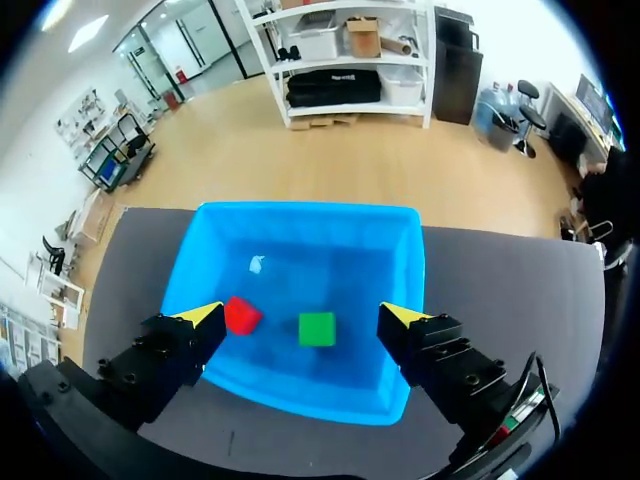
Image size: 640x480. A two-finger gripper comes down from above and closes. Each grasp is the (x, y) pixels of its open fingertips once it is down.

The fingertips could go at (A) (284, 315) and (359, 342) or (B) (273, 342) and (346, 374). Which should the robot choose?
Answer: A

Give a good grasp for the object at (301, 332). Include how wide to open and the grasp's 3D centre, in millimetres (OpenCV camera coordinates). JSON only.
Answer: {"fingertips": [[294, 330], [347, 329]], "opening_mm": 53, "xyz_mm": [12, 94, 191]}

